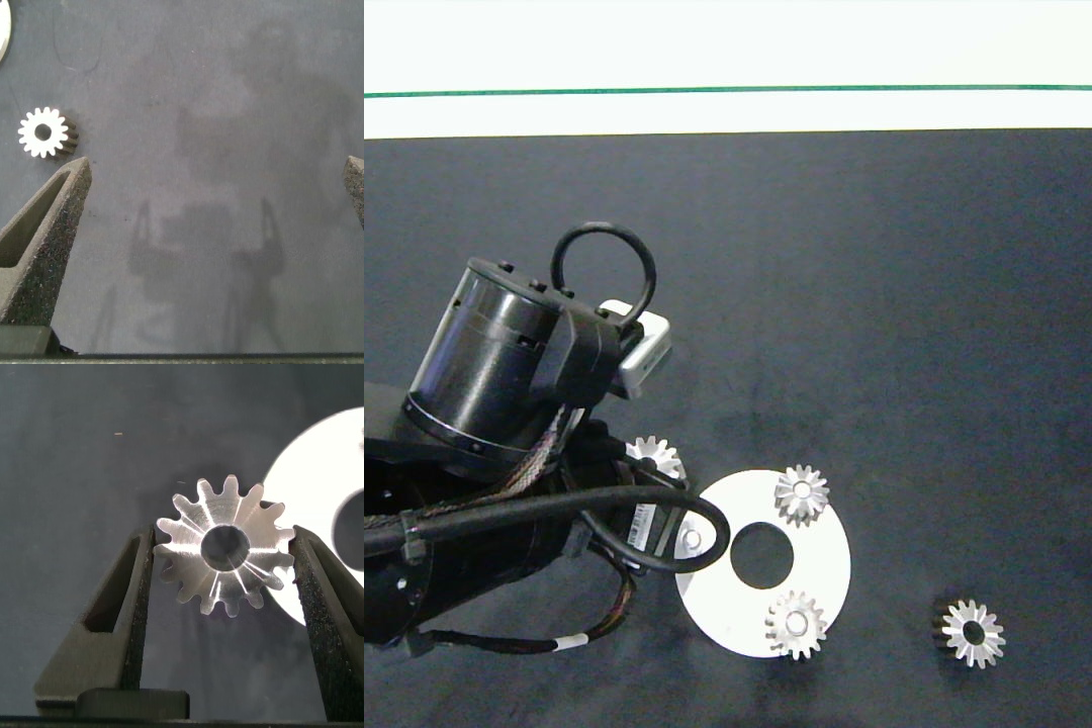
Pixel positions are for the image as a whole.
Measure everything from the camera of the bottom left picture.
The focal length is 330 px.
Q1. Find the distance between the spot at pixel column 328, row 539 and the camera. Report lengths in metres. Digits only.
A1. 0.197

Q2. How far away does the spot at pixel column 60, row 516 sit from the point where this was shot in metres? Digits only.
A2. 0.193

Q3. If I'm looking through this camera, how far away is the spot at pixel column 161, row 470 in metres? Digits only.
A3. 0.191

